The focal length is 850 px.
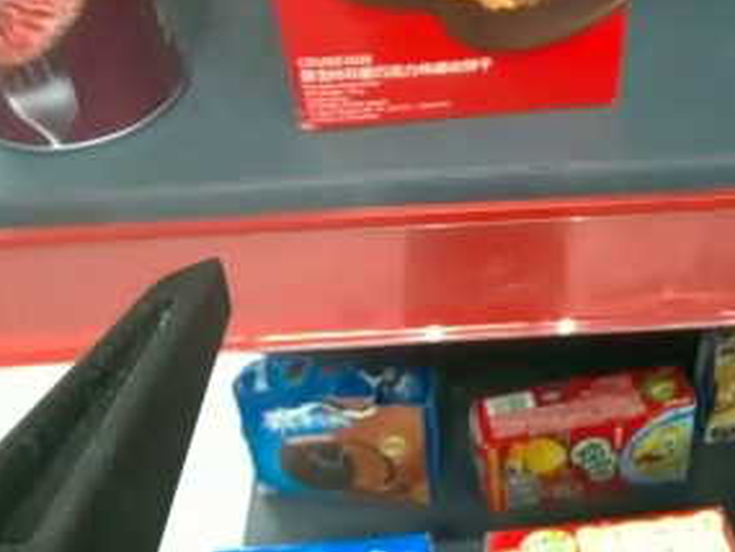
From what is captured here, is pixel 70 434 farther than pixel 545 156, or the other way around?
pixel 545 156

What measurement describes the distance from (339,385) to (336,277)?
33.0cm

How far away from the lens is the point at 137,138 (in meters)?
0.272

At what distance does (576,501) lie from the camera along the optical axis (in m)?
0.587

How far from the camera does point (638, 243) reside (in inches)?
9.15

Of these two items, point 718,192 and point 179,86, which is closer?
point 718,192

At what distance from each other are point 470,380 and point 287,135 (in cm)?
38.5

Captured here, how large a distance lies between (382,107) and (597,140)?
0.210ft

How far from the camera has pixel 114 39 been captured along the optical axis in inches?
10.19

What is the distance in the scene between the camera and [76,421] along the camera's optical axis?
98mm

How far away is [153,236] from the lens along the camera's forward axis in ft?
0.816

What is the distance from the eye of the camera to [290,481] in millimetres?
621

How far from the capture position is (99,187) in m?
0.256

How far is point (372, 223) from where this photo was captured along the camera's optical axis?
239 millimetres

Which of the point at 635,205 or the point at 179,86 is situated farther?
the point at 179,86

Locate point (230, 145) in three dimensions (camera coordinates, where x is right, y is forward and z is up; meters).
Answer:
(-0.039, 0.262, 0.038)

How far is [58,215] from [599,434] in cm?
40.0

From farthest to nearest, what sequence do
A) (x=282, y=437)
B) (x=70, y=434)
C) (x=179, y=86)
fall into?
(x=282, y=437) → (x=179, y=86) → (x=70, y=434)

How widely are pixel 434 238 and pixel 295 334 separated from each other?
0.166 ft

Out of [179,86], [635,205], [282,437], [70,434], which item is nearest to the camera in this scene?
[70,434]

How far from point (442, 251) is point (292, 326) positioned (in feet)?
0.163

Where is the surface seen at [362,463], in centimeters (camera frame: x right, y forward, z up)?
(-0.3, 59.9, -13.3)

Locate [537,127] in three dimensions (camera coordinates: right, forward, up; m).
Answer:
(0.051, 0.251, 0.044)
